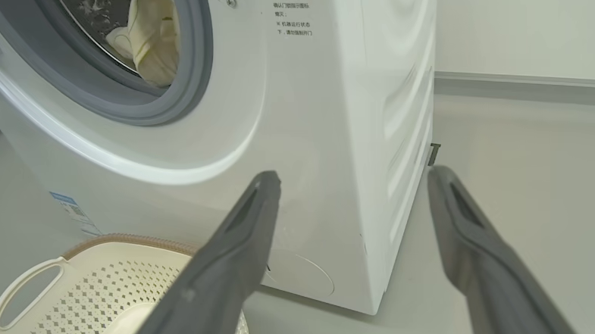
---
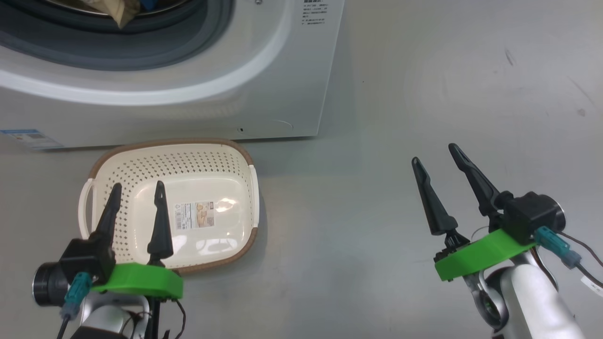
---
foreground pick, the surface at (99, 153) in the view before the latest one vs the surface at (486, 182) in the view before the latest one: The surface at (99, 153) in the view before the latest one.
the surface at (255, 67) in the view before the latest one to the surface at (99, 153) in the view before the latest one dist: 13.2 inches.
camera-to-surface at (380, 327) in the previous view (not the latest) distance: 21.2 inches.
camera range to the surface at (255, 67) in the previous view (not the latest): 13.5 inches.
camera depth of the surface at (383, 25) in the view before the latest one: 13.9 inches.
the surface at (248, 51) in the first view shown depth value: 13.3 inches.
